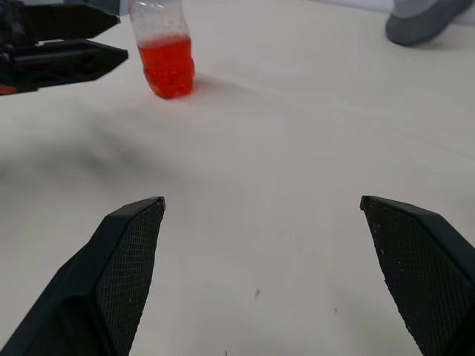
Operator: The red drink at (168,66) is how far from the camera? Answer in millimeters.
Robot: 347 mm.
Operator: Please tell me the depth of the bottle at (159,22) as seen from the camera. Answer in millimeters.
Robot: 319 mm.
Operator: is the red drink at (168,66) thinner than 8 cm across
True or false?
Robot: True.
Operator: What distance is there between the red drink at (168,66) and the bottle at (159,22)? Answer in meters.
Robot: Roughly 0.048 m in a straight line.
